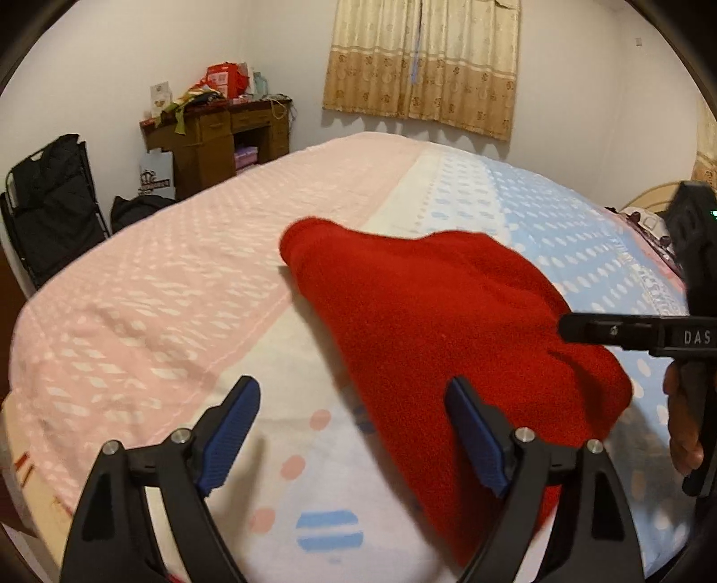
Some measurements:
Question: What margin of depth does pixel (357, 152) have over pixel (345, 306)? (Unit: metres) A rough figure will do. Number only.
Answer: 0.58

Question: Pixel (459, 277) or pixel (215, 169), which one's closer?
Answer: pixel (459, 277)

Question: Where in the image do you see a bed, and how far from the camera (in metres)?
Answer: (188, 287), 0.21 m

